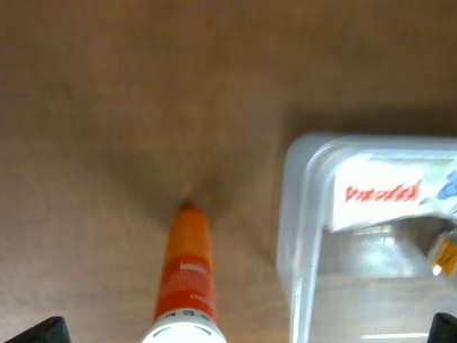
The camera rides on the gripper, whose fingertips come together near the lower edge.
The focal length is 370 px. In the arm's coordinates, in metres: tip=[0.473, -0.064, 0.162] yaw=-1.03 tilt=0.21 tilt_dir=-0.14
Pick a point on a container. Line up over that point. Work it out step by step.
Container: at (366, 293)
Going straight down, the gripper lands at: (219, 181)
Error right in the picture ~ 0.121 m
Error up in the picture ~ -0.097 m
Picture right, in the arm's axes = (cos(yaw), sin(yaw)) = (cos(-1.03), sin(-1.03)) = (0.515, -0.857)
Picture up, in the arm's axes = (-sin(yaw), cos(yaw)) = (0.857, 0.515)
Move = error right * picture right + error up * picture up = 0.121 * (0.515, -0.857) + (-0.097) * (0.857, 0.515) = (-0.021, -0.154) m
Target = tip + move = (0.473, -0.064) + (-0.021, -0.154) = (0.452, -0.218) m
Length of the move = sqrt((-0.021)**2 + (-0.154)**2) = 0.155 m
Lined up to begin with (within 0.02 m)? 0.155 >= 0.02, so no
